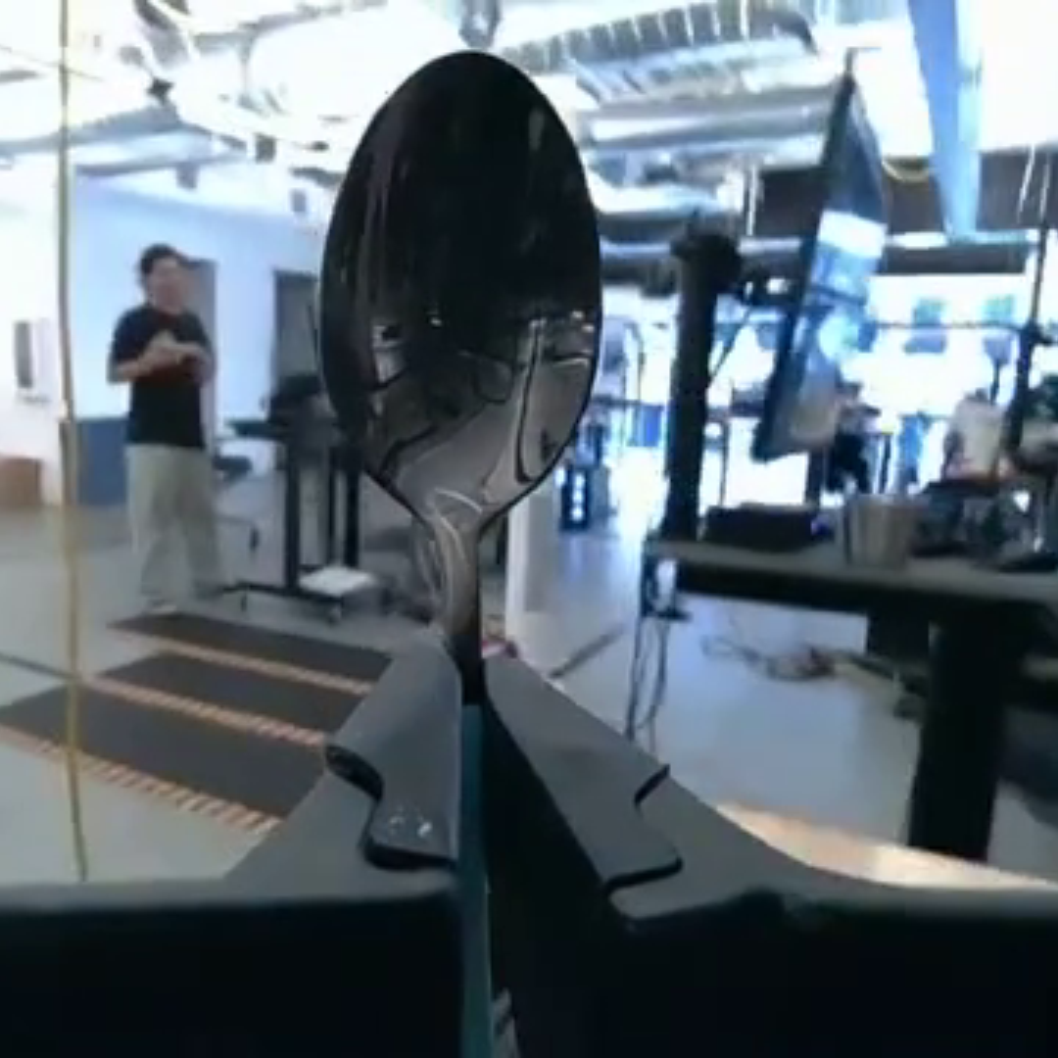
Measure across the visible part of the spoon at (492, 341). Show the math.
True span ≈ 3.1 cm
Edges: (318, 335), (597, 345)
Span in pixels = sqrt((597 - 318)^2 + (345 - 335)^2) = 279 px
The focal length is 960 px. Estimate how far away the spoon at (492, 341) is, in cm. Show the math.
Distance from the camera = focal length * true span / span in pixels = 960 * 3.1 / 279 = 10.7 cm
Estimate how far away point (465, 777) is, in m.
0.078
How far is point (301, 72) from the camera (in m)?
4.635
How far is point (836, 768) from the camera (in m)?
2.728
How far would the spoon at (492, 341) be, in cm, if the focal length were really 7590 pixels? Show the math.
Distance from the camera = focal length * true span / span in pixels = 7590 * 3.1 / 279 = 84.3 cm
